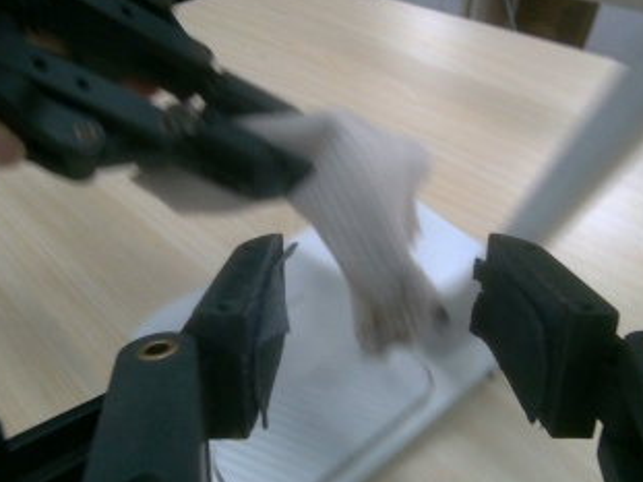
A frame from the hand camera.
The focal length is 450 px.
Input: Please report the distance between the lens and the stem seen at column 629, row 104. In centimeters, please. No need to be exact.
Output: 9 centimeters
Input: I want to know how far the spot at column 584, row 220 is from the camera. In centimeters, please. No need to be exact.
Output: 27 centimeters
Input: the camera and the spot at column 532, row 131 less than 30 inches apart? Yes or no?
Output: Yes
